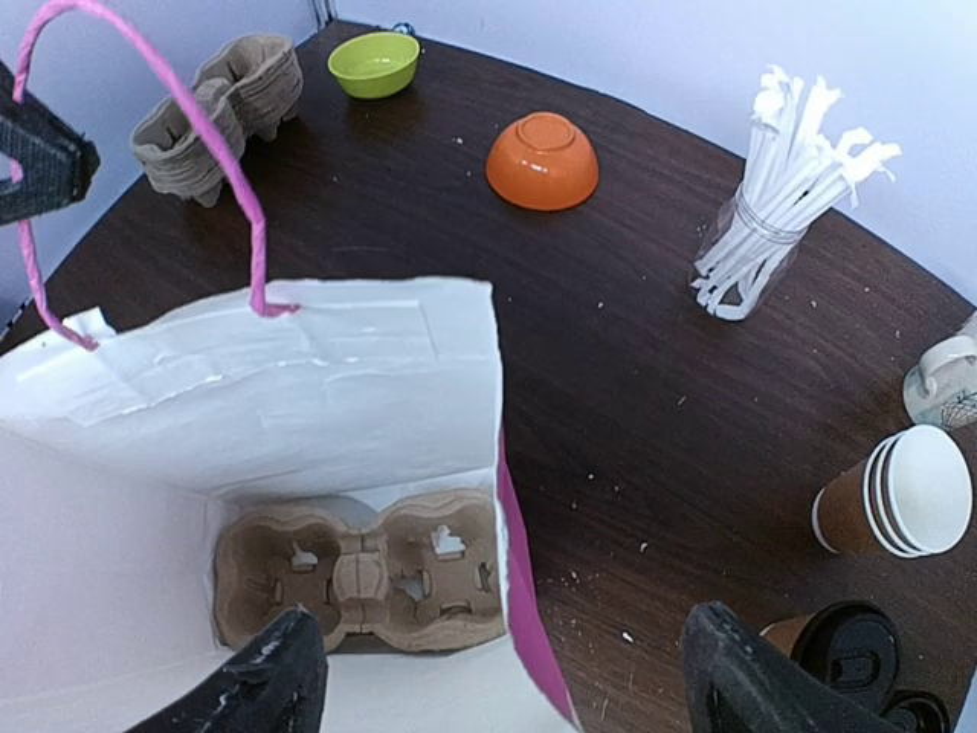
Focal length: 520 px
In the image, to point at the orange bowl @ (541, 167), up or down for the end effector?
up
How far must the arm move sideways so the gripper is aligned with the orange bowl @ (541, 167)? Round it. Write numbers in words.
right by four centimetres
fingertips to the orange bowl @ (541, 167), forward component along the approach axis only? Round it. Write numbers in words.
forty-four centimetres
